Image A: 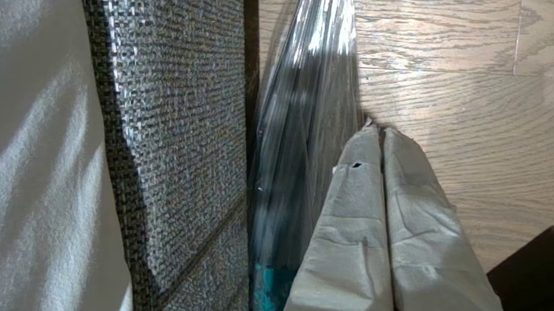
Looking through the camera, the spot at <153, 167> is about 22.6 cm away.
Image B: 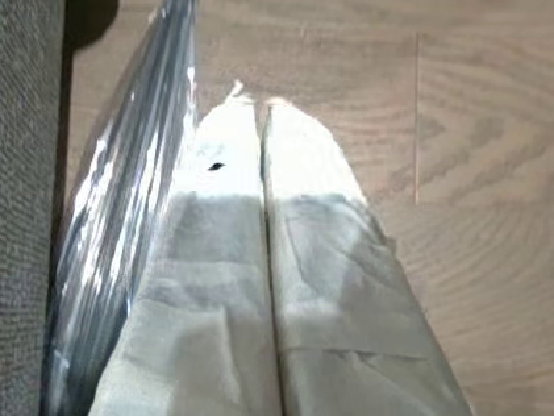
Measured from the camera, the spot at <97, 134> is 63.7 cm away.
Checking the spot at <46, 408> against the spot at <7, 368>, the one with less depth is the spot at <7, 368>.
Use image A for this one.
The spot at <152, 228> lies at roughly 22.8 cm from the camera.
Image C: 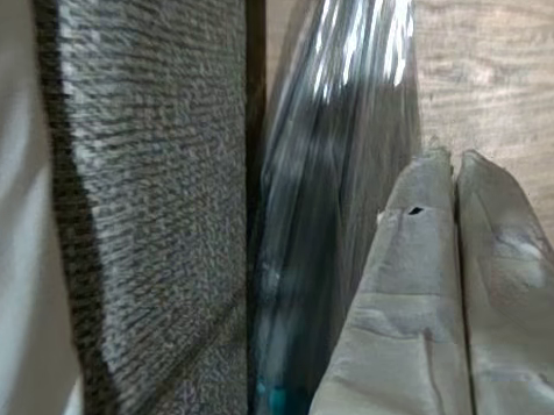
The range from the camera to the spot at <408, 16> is 49.4 cm.
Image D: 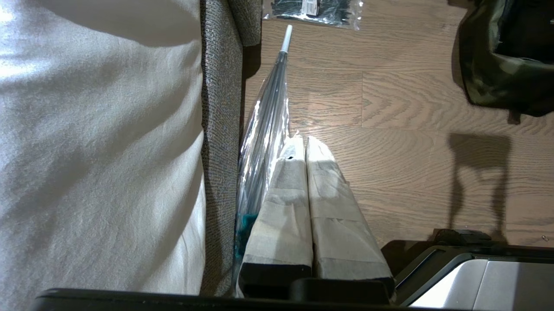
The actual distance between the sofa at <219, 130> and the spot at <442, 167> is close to 51.4 cm.
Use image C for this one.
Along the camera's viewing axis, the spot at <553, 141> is 50.2 cm out.
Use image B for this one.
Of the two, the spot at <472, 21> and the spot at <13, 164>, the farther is the spot at <472, 21>.
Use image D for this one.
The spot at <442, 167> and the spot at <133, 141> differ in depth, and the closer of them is the spot at <133, 141>.
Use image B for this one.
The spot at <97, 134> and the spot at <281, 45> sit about 15.9 cm from each other.
